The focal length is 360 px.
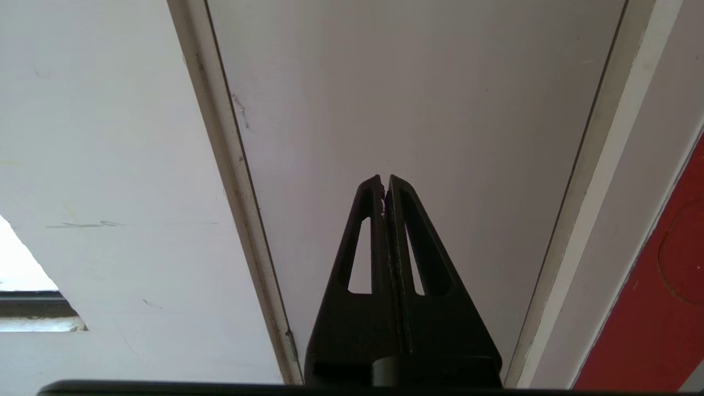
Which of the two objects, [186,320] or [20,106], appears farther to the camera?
[186,320]

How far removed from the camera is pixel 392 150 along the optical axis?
1.806 ft

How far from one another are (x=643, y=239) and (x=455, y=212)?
296 millimetres

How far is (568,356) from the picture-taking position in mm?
750

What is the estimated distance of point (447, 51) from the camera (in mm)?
467

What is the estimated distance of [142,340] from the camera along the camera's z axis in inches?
32.18

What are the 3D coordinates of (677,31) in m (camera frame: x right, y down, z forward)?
(0.368, -0.199, 0.411)

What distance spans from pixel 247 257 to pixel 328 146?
26.3cm

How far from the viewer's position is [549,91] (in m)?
0.489

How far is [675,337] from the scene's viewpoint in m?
0.530

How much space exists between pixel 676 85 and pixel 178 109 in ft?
2.118

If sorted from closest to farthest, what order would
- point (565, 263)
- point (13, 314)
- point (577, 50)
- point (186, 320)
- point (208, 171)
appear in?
point (577, 50) → point (208, 171) → point (565, 263) → point (186, 320) → point (13, 314)

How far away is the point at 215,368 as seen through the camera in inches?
34.10

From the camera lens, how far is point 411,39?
1.513 feet

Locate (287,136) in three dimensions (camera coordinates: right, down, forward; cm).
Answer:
(-10.3, -10.3, 54.4)

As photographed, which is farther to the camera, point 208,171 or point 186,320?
point 186,320

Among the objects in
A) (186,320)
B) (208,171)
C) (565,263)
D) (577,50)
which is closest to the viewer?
(577,50)

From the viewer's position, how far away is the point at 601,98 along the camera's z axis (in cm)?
49.5

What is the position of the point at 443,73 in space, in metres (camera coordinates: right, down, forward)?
(0.118, -0.176, 0.483)

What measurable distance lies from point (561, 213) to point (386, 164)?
12.18 inches

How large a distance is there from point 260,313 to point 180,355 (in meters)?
0.279

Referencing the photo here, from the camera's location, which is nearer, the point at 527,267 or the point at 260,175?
the point at 260,175

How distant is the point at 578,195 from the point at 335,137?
402 millimetres
